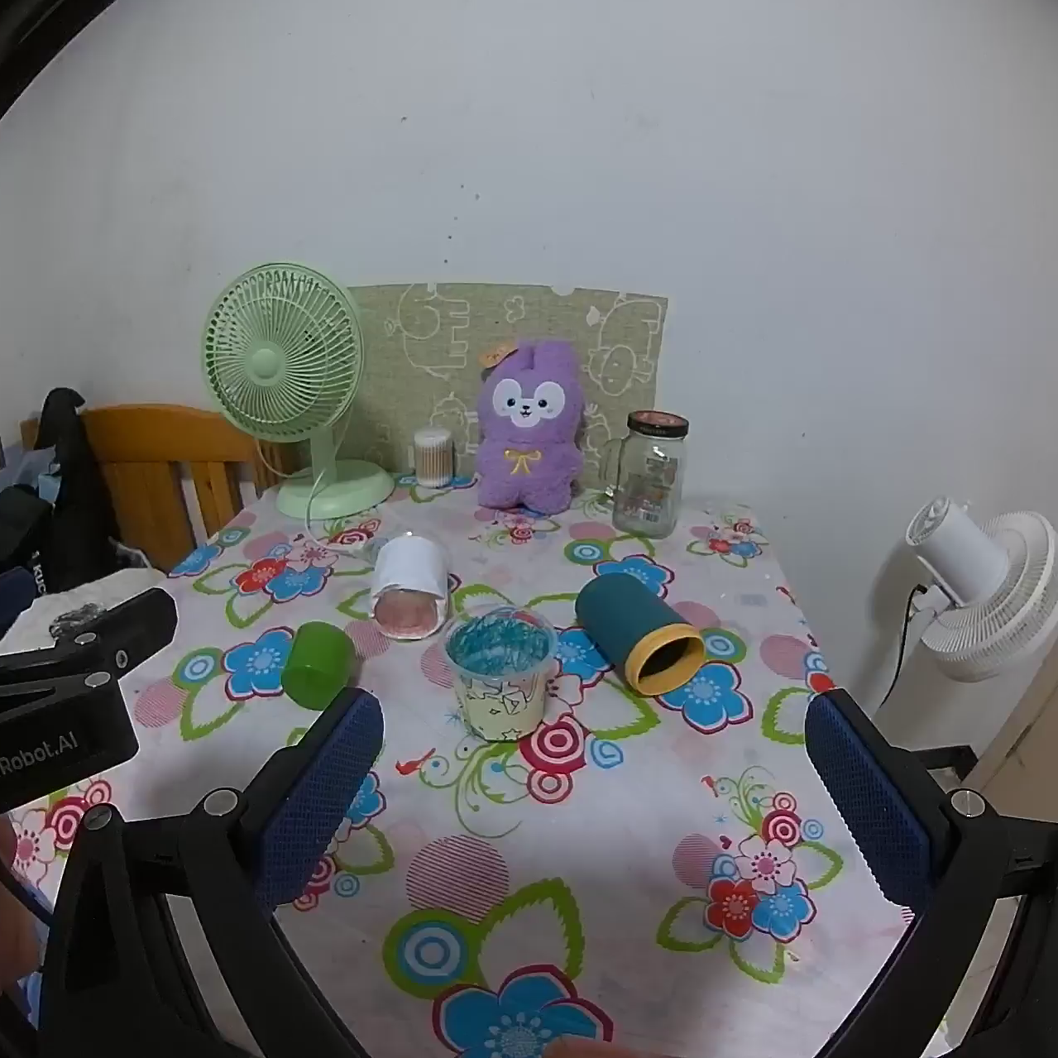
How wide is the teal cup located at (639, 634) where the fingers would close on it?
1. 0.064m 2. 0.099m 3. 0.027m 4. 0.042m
1
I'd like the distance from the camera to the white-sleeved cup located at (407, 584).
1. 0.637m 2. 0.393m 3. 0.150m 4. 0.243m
2
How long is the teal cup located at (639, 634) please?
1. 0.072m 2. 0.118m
2
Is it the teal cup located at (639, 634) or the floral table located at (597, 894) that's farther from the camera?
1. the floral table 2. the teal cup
2
